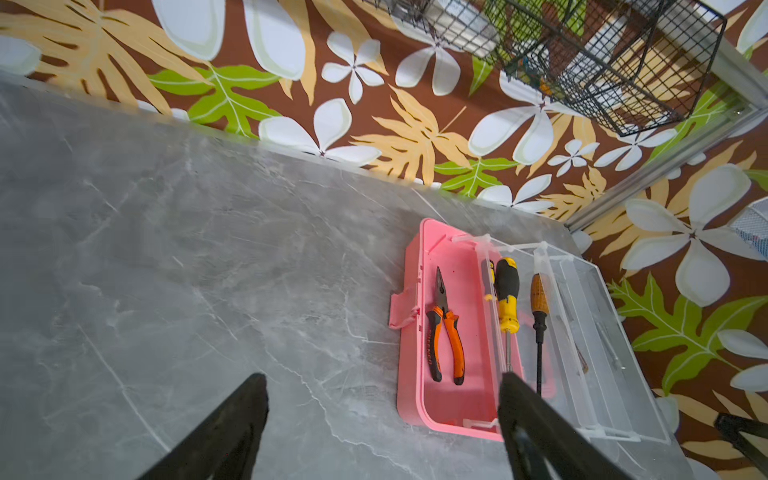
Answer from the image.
tool tip to the orange-black pliers along axis - 25.6 cm
L/R of the orange-black pliers w.r.t. gripper - right
